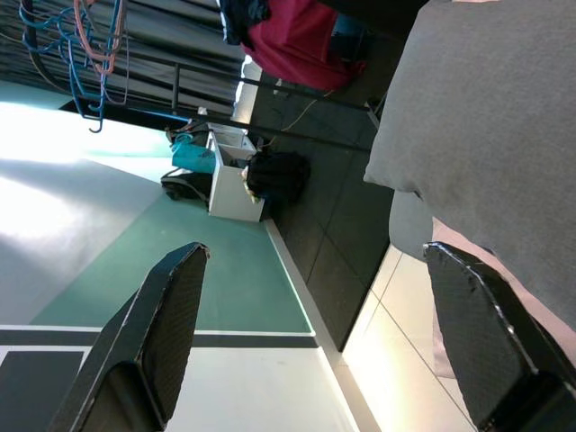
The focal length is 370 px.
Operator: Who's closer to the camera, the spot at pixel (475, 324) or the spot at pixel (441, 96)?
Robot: The spot at pixel (475, 324)
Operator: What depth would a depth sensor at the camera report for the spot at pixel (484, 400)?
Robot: Roughly 0.077 m
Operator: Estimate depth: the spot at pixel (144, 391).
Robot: Roughly 0.070 m
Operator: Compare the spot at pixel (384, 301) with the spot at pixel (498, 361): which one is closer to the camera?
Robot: The spot at pixel (498, 361)
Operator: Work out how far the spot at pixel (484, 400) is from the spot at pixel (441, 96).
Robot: Roughly 0.393 m
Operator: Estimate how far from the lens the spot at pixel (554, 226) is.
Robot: Roughly 0.297 m
